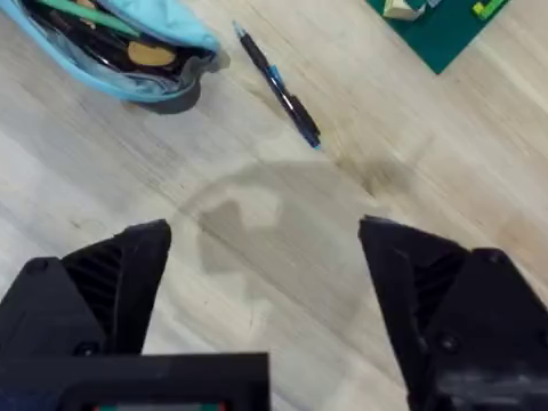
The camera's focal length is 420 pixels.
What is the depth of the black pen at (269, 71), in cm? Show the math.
Actual span ≈ 14.6 cm
Edge pixels: (235, 22), (320, 146)
Span in pixels = √((320 - 235)² + (146 - 22)²) = 150 px
Depth = focal length · actual span / span in pixels = 420 · 14.6 / 150 = 40.9 cm
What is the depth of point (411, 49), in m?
0.418
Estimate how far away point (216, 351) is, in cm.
43.4
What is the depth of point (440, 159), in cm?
42.9
